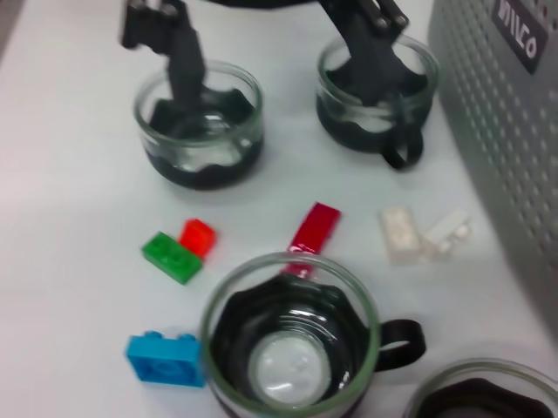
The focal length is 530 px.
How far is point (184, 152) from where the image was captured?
29.8 centimetres

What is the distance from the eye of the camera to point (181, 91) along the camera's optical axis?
0.872 feet

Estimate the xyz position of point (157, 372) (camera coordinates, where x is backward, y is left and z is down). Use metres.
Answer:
(-0.244, 0.058, 0.074)

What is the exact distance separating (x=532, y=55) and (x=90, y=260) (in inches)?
9.70

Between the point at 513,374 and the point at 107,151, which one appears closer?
the point at 513,374

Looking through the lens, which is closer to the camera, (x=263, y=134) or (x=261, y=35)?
(x=263, y=134)

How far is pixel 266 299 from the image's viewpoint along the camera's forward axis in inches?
10.03

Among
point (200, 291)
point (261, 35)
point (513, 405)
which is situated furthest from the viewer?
point (261, 35)

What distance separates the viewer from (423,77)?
1.122 feet

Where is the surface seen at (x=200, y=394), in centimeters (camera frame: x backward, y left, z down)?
(-24.9, 3.9, 8.6)

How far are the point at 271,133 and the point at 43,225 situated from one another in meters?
0.153

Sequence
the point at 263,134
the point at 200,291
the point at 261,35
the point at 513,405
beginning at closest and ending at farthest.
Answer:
the point at 513,405 → the point at 200,291 → the point at 263,134 → the point at 261,35

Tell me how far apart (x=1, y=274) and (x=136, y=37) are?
151 mm

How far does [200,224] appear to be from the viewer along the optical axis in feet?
0.967

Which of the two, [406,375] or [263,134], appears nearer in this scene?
[406,375]

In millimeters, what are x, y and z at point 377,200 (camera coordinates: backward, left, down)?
(-318, -56, -7)

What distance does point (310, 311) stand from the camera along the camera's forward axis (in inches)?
10.21

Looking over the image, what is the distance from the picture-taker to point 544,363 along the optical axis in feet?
0.833

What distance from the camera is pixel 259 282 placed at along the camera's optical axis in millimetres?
250

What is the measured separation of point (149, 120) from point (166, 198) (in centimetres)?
4.7

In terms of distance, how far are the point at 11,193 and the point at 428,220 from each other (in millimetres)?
254

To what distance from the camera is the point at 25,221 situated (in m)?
0.315
